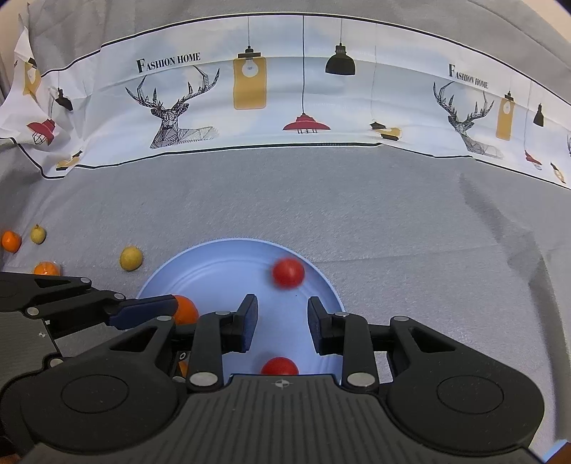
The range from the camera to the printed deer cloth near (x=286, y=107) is forty-six centimetres.
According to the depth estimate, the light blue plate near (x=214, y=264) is twenty-seven centimetres from the camera.
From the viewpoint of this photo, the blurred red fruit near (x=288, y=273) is twenty-five centimetres away.
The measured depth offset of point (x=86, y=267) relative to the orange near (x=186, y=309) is five centimetres.
